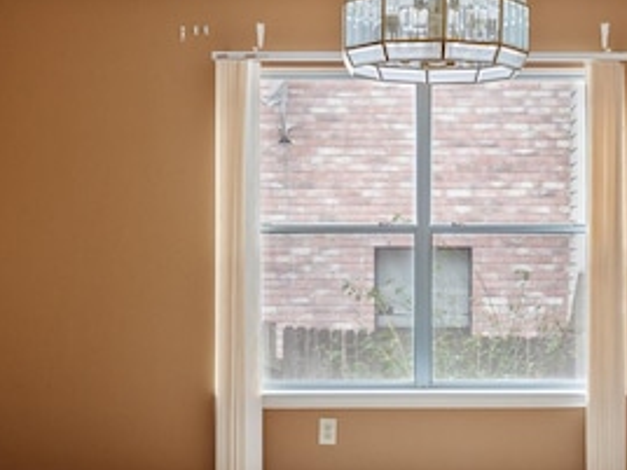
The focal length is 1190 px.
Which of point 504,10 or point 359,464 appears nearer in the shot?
point 504,10

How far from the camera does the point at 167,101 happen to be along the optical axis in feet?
19.0

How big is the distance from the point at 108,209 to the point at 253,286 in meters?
0.79

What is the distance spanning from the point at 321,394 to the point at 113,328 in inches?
41.0

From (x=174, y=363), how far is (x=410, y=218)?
1.34m

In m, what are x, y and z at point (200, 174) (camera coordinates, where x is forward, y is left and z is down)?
(5.77, 0.54, -0.29)

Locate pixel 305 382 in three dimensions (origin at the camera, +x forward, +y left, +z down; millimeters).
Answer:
(5821, 37, 721)

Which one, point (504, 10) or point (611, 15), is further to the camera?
point (611, 15)

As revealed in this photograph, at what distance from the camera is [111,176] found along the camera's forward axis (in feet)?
19.0

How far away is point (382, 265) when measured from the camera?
5.83 metres

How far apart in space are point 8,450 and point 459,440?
7.06 ft

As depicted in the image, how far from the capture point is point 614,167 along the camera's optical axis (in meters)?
5.53

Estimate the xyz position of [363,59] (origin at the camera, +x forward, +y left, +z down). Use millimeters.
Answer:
(3106, -133, -456)

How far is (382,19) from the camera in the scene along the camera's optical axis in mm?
2971

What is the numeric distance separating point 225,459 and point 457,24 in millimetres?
3211

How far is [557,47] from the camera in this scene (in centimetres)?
564

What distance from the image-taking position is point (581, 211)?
18.7 feet

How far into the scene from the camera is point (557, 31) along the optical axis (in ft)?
18.5

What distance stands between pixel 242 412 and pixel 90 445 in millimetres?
762

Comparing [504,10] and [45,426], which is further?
[45,426]

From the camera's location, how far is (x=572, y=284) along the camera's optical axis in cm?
573
